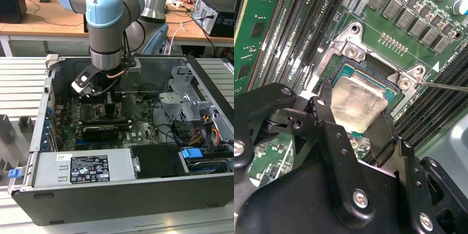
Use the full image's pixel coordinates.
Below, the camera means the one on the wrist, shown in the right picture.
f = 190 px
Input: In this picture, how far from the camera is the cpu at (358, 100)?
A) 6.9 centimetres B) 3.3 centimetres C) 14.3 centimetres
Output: C
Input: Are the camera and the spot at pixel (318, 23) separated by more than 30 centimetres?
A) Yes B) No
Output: B
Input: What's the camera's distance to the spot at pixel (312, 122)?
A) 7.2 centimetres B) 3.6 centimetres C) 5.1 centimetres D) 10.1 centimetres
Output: D
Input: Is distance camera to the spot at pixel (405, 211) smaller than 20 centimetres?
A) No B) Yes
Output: B
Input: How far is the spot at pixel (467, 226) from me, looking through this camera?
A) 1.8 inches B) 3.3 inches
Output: B
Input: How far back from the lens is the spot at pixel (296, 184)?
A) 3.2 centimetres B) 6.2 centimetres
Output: B
